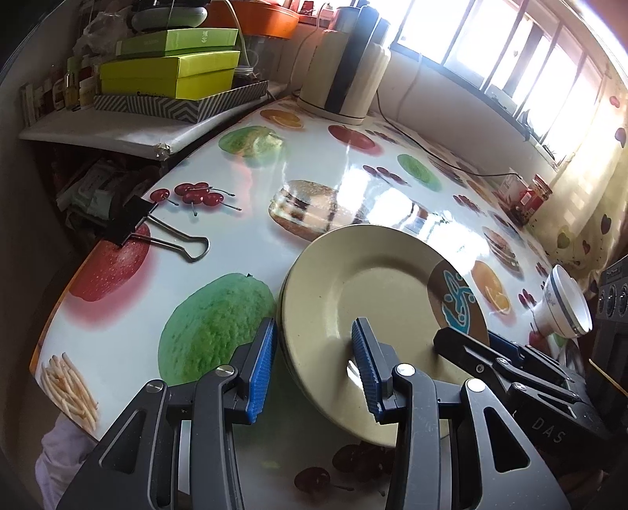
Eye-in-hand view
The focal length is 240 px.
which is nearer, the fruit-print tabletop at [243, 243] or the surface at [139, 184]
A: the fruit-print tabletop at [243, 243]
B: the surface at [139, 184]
A
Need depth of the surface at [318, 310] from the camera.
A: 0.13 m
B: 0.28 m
A
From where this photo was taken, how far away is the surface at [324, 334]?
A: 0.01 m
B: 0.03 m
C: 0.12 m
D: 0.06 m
C
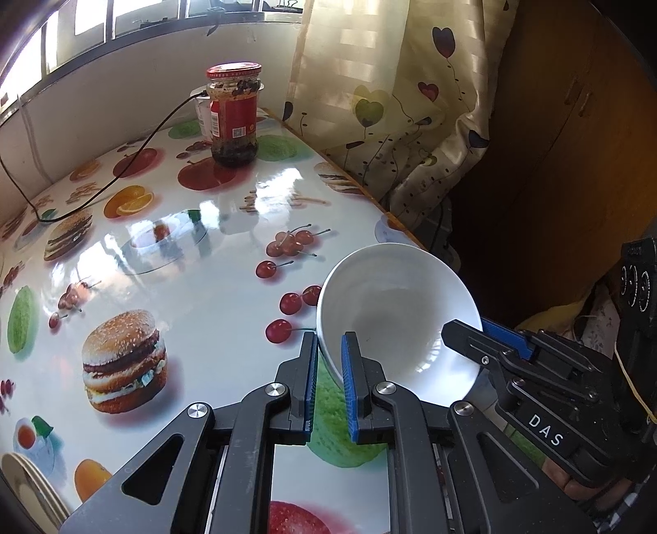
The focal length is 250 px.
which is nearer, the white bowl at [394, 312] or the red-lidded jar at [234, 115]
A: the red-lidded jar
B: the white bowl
B
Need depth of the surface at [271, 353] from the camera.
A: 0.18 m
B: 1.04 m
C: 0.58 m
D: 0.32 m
A
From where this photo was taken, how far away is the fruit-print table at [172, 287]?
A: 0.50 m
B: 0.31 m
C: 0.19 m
C
